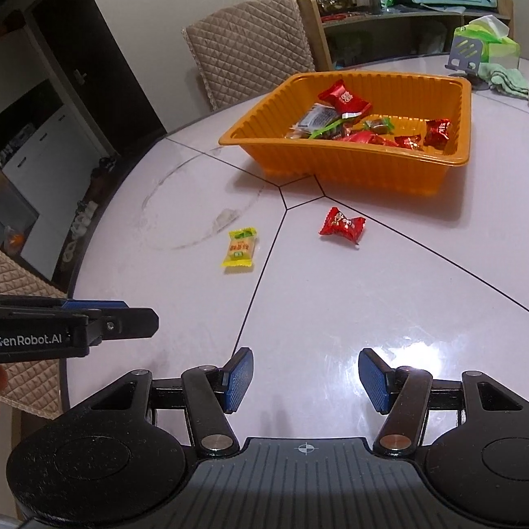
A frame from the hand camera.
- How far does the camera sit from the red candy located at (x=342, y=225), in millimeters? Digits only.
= 270
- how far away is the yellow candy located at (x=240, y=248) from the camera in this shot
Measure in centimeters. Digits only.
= 29.3
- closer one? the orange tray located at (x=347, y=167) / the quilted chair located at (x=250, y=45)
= orange tray
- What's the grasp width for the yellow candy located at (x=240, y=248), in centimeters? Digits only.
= 2.7
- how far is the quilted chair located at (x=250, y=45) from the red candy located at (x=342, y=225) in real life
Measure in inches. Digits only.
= 41.0
